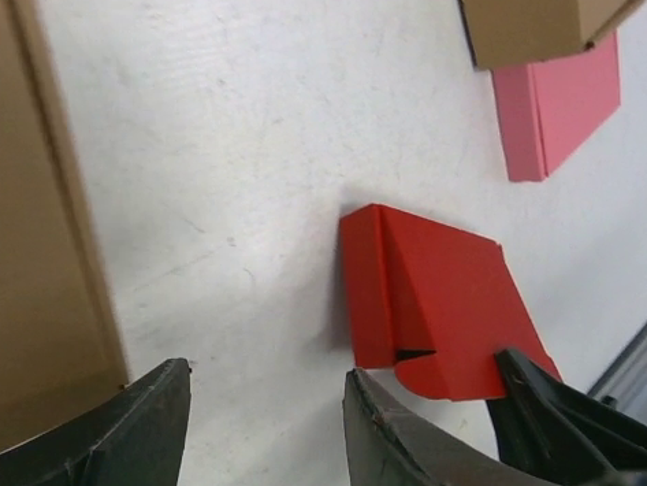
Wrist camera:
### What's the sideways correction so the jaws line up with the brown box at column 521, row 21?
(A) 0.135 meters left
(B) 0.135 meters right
(B)

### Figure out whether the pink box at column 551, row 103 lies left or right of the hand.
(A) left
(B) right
(B)

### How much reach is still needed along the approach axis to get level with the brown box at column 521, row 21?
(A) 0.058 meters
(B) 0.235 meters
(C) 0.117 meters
(B)

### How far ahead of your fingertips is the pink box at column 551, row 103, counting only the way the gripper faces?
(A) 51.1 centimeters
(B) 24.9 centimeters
(B)

